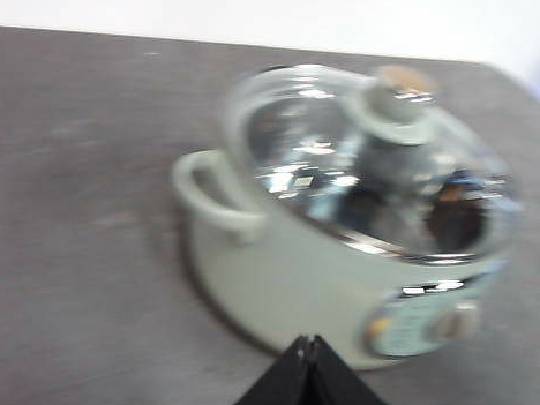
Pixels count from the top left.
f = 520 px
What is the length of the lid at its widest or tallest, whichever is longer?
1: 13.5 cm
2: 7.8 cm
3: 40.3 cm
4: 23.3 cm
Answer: 4
